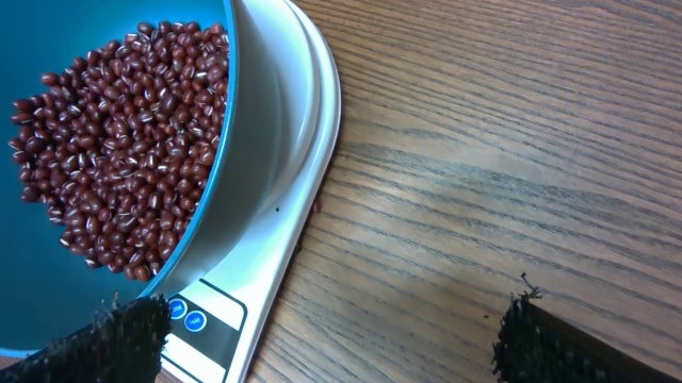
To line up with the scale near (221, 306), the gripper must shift left.
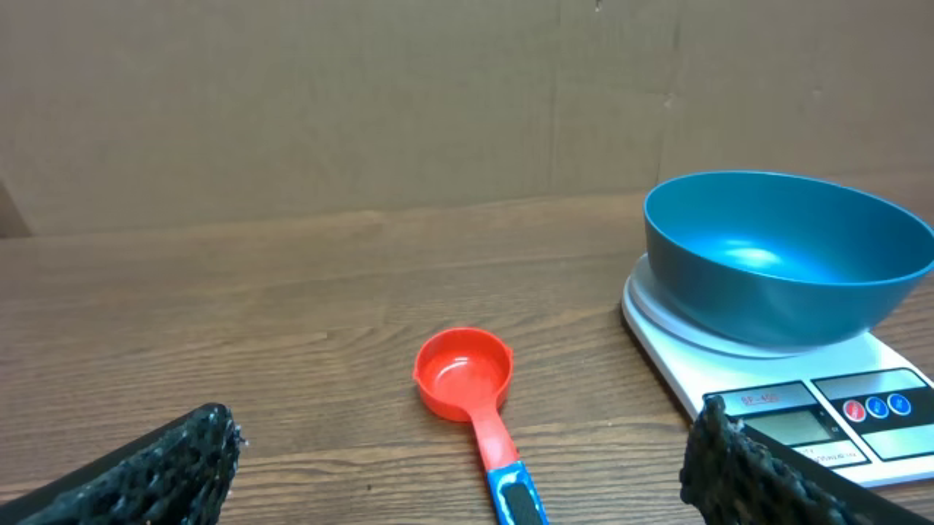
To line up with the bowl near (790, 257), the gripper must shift right.
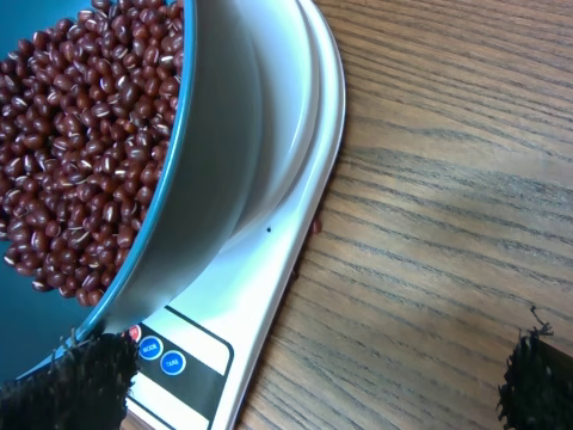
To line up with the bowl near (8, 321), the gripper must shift left.
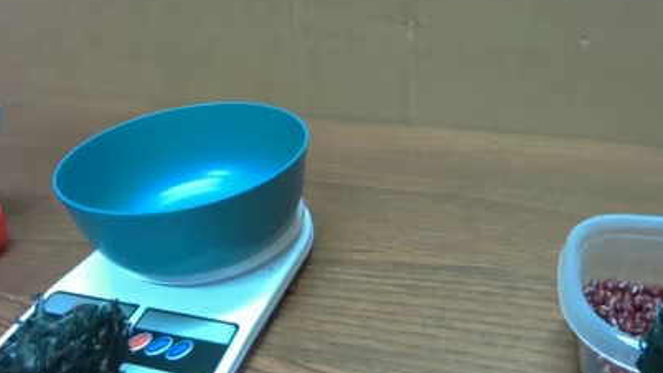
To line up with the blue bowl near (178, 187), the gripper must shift left.
